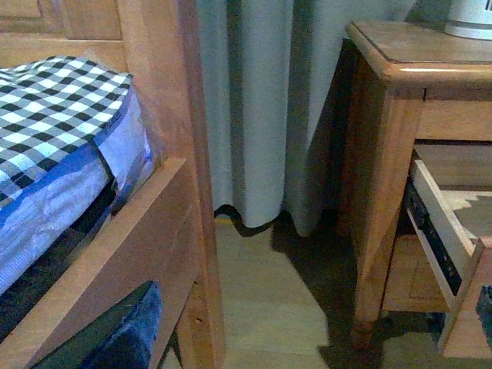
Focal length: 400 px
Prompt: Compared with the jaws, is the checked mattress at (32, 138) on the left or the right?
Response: left

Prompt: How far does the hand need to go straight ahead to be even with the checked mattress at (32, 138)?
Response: approximately 0.178 m

